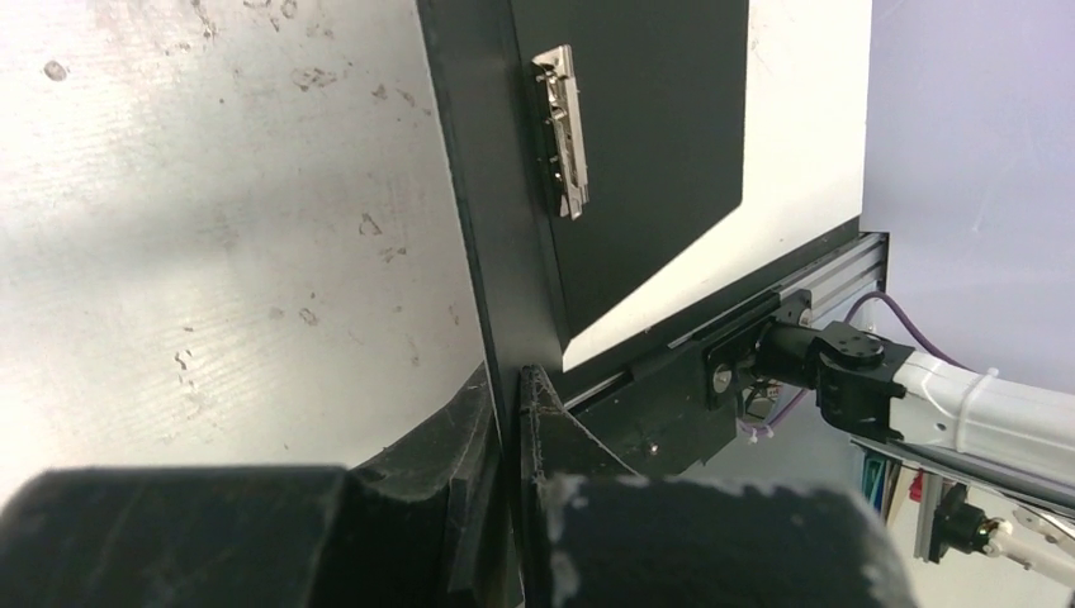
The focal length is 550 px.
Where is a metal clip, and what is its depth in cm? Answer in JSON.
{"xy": [558, 82], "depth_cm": 31.8}
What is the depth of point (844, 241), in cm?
69.4
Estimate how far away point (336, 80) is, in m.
0.281
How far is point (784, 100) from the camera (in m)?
0.534
